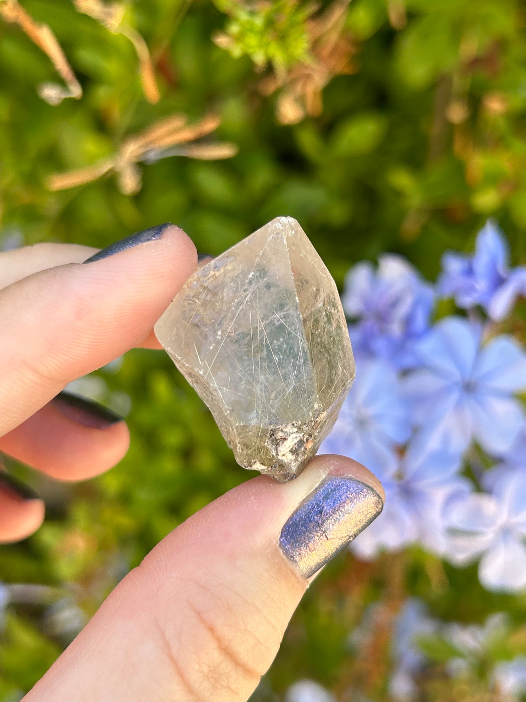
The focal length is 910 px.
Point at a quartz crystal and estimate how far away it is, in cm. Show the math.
Pixel: (264, 347)
Endpoints: (249, 236), (283, 480)
Apparent span = √((283 - 249)² + (480 - 236)²) = 246 px
True span ≈ 3.4 cm
Depth = focal length × true span / apparent span = 910 × 3.4 / 246 = 12.6 cm
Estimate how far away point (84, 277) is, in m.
0.129
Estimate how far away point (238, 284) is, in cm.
12.6
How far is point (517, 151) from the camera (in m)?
0.159
